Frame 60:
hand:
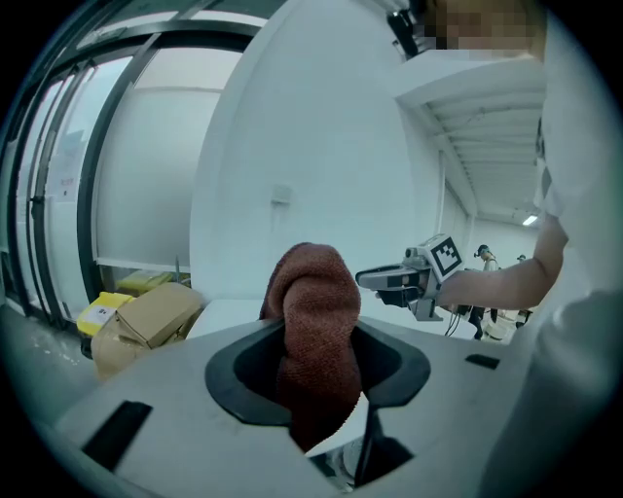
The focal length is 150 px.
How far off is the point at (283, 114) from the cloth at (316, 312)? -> Straight-line distance, the cloth at (316, 312) to the point at (283, 114): 83.6 cm.
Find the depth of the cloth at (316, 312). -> The distance between the lens and the cloth at (316, 312) is 8.1 cm.
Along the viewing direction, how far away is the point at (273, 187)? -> The camera is separated from the point at (273, 187) by 61.6 cm.
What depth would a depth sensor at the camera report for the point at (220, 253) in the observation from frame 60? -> The distance between the lens and the point at (220, 253) in the observation from frame 60 is 55.6 cm.
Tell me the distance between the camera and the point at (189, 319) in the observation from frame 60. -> From the lens, the point at (189, 319) in the observation from frame 60 is about 39.5 cm away.
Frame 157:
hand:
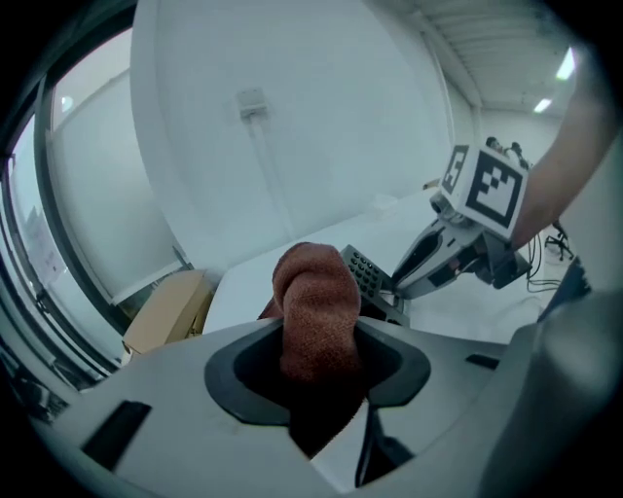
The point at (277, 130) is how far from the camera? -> The point at (277, 130) has a depth from the camera of 40.5 cm.
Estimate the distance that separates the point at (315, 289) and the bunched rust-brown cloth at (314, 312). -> The Euclidean distance from the point at (315, 289) to the bunched rust-brown cloth at (314, 312) measures 1.4 cm.
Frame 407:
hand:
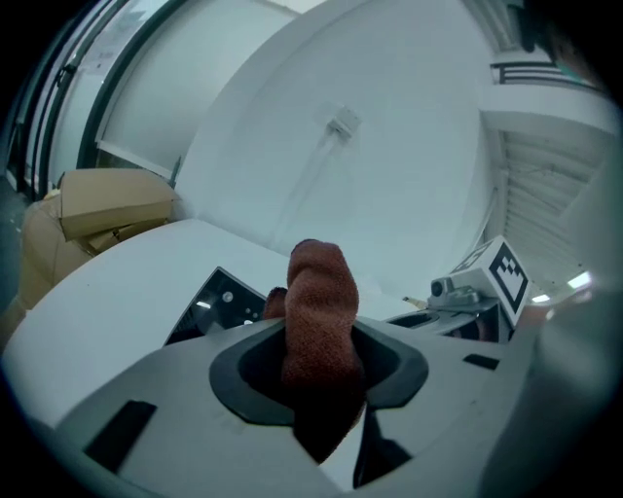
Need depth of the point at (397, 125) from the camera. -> From where the picture was taken, the point at (397, 125) is about 44.2 cm away.
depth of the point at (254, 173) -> The camera sees the point at (254, 173) at a depth of 39.1 cm.
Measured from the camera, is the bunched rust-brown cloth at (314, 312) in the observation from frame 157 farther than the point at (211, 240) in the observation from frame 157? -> no
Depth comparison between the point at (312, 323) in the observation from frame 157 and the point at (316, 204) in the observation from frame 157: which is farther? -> Seen from the camera, of the point at (312, 323) in the observation from frame 157 and the point at (316, 204) in the observation from frame 157 the further one is the point at (316, 204) in the observation from frame 157.
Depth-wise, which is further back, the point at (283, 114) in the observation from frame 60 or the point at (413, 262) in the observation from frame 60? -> Of the point at (283, 114) in the observation from frame 60 and the point at (413, 262) in the observation from frame 60, the more remote from the camera is the point at (283, 114) in the observation from frame 60.
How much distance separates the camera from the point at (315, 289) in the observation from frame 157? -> The distance from the camera to the point at (315, 289) in the observation from frame 157 is 8.4 cm.
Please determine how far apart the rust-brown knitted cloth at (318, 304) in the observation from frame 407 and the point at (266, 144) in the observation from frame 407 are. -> The rust-brown knitted cloth at (318, 304) in the observation from frame 407 and the point at (266, 144) in the observation from frame 407 sit about 46.2 cm from each other.
